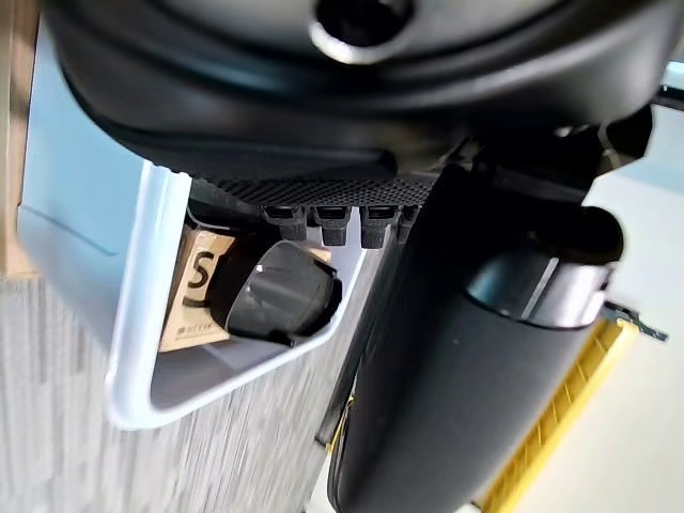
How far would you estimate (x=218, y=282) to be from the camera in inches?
14.61

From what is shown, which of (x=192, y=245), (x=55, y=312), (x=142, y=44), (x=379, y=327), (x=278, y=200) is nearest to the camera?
(x=142, y=44)

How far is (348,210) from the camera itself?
14.0 centimetres

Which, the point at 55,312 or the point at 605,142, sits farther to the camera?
the point at 55,312

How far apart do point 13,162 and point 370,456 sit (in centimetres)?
56.5

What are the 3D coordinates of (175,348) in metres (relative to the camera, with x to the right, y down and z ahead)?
(-0.209, 0.094, 0.375)

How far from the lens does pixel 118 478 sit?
3.036ft

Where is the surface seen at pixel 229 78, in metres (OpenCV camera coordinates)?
(-0.018, -0.027, 0.046)

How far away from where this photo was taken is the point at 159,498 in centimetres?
112.2

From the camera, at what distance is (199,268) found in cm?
35.6

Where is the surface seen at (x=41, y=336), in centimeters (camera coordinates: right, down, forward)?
(-61.3, 13.3, 62.1)

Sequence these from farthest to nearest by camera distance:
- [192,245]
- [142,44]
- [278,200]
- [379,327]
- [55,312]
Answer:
[55,312] → [192,245] → [278,200] → [379,327] → [142,44]

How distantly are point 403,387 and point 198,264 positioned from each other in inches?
13.65

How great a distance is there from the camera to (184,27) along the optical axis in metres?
0.042

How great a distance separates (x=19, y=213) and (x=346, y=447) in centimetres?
55.5

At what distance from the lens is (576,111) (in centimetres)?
4.6

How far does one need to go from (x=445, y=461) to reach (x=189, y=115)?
0.078m

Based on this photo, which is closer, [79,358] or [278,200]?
[278,200]

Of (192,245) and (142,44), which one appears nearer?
(142,44)

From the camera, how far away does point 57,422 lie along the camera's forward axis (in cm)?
71.5

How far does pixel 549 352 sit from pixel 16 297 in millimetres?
816

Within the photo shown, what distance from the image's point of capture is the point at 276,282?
40.7 cm

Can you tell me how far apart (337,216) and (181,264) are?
10.75 inches
